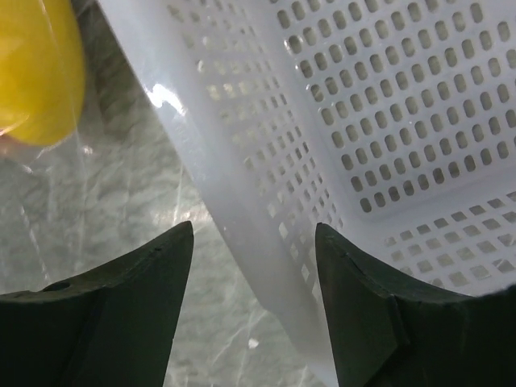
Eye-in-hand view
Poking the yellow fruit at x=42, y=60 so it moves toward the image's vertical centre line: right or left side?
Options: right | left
left
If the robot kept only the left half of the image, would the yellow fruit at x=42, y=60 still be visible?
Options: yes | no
yes
